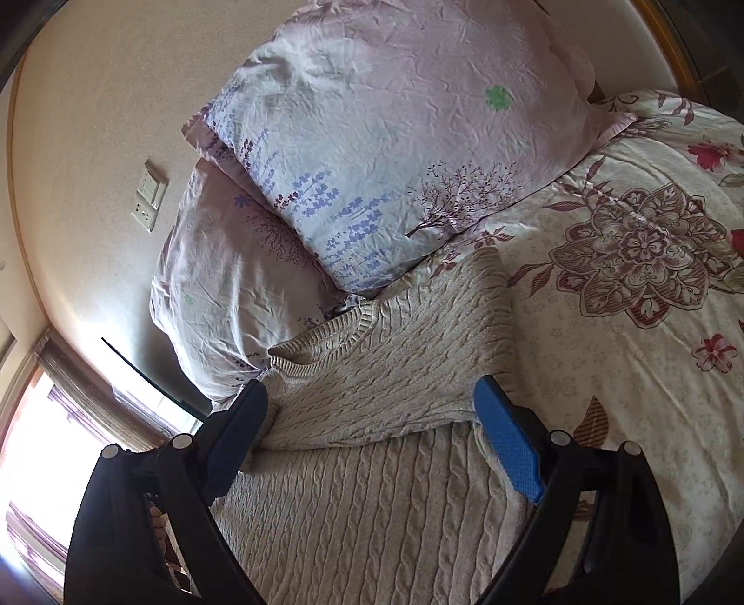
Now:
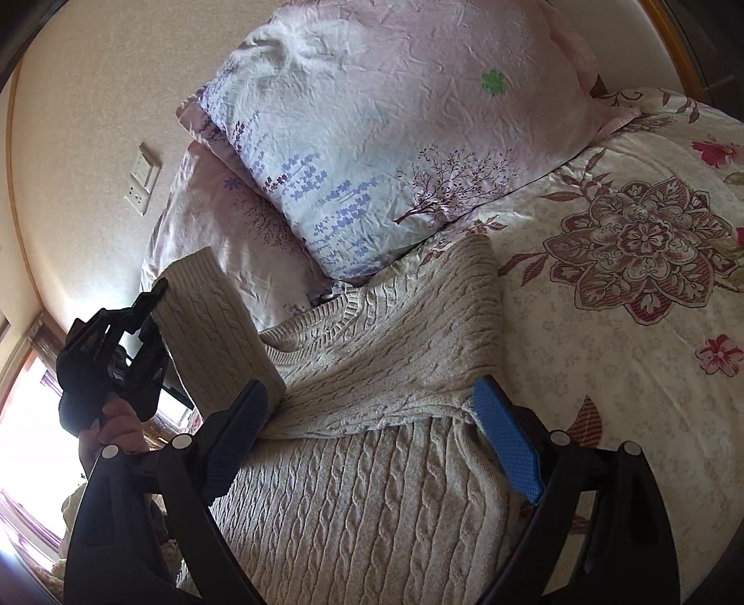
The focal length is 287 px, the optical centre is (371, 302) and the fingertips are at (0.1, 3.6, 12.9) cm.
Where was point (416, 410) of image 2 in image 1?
[438, 416]
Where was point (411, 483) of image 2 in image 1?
[436, 484]
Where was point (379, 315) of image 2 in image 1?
[394, 327]
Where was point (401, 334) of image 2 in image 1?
[418, 345]
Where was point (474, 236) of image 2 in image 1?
[483, 249]
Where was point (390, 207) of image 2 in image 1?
[401, 222]
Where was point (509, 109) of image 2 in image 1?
[512, 124]
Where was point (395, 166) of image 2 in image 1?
[405, 183]
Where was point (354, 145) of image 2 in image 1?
[365, 163]
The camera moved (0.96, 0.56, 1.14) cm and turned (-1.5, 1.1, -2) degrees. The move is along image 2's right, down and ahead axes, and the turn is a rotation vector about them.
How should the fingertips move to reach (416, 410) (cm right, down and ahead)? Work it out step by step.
In image 1: (438, 416)
Lens distortion: too large to triangulate
Estimated depth ≈ 14.8 cm
Right of the camera ≈ 2.5 cm
Down from the camera ≈ 5.9 cm
Offset = (right, down, depth) − fingertips = (2.5, 5.9, 14.8) − (0.1, 3.6, 12.9) = (2.4, 2.3, 1.9) cm
Between the fingers? no
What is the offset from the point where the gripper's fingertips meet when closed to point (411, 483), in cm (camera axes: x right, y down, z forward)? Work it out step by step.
In image 1: (436, 484)
Lens distortion: too large to triangulate
Estimated depth ≈ 12.9 cm
Right of the camera ≈ 2.1 cm
Down from the camera ≈ 9.6 cm
Offset = (right, down, depth) − fingertips = (2.1, 9.6, 12.9) − (0.1, 3.6, 12.9) = (2.0, 6.0, 0.0) cm
Between the fingers? no
